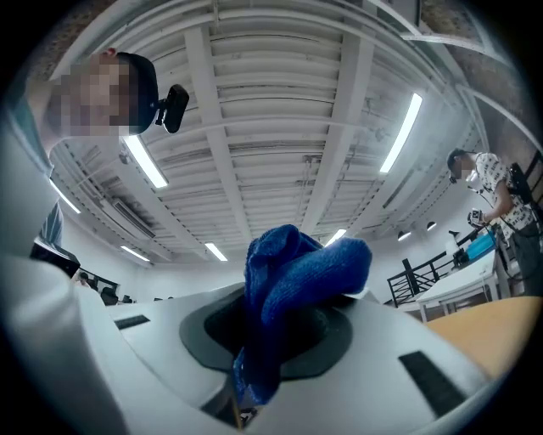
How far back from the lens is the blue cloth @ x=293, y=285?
0.07 m
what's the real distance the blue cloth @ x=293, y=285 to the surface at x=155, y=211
3.07 m
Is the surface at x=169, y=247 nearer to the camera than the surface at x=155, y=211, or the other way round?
the surface at x=155, y=211
